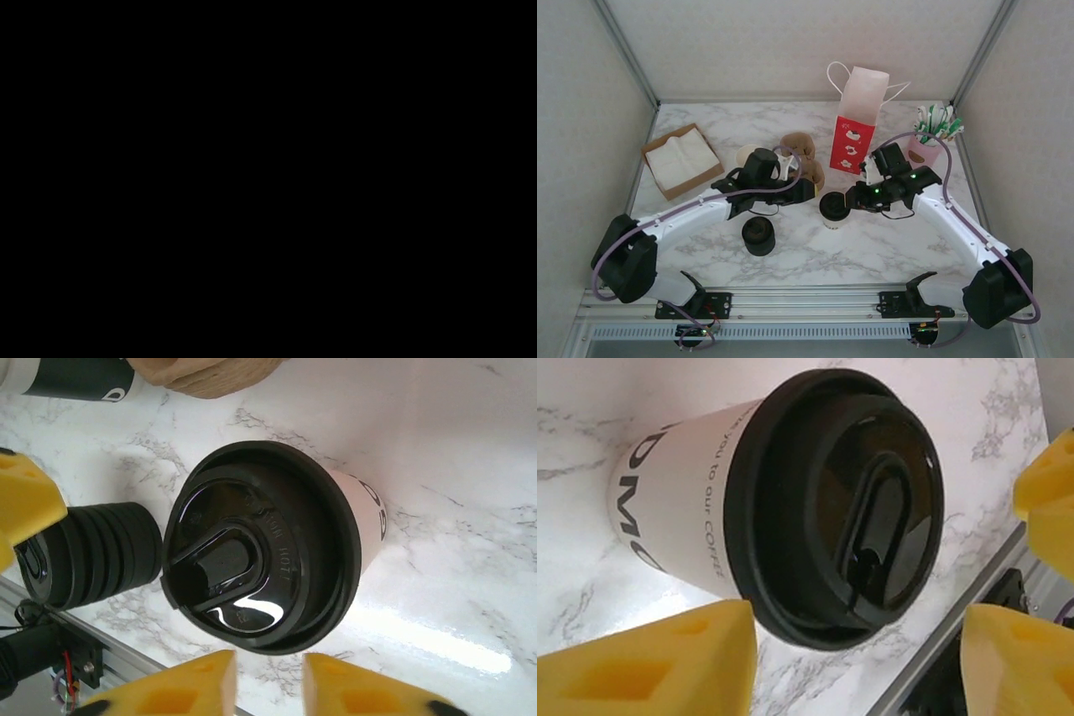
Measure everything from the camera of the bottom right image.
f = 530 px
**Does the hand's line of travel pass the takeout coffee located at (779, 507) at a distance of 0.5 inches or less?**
no

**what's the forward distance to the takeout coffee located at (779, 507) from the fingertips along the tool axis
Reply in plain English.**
Looks like 1.9 inches.

